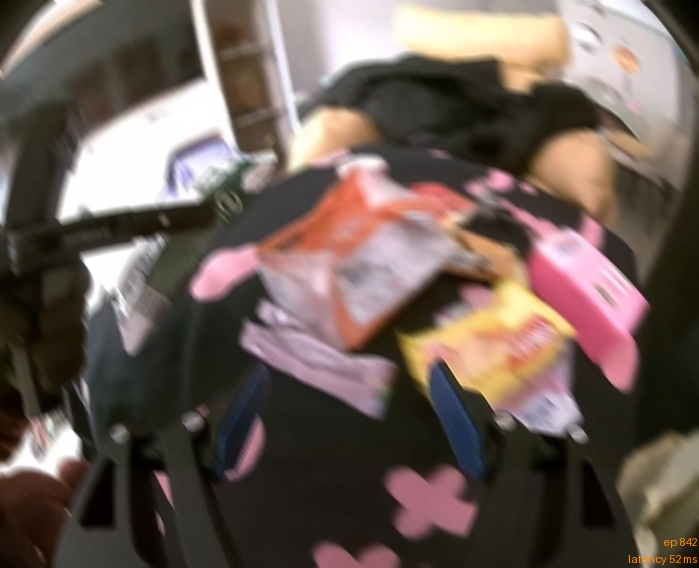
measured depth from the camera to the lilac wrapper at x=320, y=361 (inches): 6.8
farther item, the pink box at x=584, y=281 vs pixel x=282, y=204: pixel x=282, y=204
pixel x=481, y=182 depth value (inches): 14.4
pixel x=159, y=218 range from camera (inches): 5.2
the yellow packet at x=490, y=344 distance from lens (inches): 5.9
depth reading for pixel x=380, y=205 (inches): 9.3
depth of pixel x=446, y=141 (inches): 17.4
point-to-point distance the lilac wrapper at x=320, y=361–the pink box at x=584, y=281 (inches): 8.3
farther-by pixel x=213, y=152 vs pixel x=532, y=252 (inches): 46.0
